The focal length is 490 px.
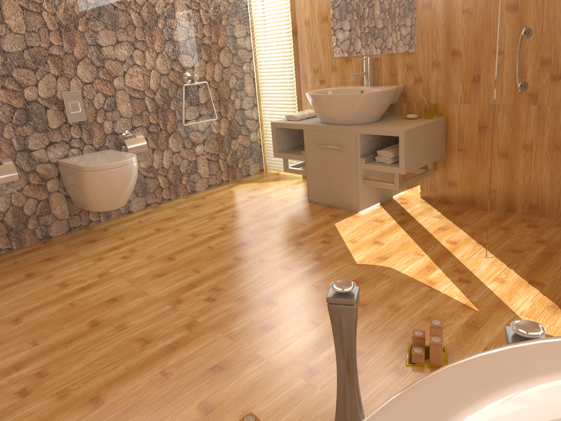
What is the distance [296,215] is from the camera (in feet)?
10.8

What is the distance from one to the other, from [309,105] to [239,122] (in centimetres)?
66

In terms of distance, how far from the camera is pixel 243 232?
3.08 metres

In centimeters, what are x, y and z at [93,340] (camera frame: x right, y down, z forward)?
(-78, 54, 202)

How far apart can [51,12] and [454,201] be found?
2868 millimetres

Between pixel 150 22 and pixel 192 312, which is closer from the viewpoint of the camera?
pixel 192 312

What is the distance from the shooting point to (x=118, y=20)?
10.9ft

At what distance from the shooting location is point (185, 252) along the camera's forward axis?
9.32 ft

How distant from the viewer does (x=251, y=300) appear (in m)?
2.23

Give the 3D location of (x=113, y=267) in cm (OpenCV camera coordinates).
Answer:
(-94, 32, 273)

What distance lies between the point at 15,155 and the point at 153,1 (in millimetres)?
1451

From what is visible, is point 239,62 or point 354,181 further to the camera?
point 239,62

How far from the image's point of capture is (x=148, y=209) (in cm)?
374

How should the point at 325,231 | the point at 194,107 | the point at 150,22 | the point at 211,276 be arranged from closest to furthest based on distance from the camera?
the point at 211,276 < the point at 325,231 < the point at 150,22 < the point at 194,107

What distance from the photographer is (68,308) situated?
231cm

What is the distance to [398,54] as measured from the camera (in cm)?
327

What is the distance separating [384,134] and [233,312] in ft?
4.81

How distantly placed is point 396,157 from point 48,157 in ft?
7.36

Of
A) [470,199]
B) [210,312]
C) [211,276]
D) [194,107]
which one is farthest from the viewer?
[194,107]

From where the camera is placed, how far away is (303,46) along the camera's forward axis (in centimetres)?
383

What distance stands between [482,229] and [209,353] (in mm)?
1772

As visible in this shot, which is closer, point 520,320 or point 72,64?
point 520,320

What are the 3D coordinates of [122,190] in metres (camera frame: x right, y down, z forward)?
(-1.00, -0.13, 3.08)
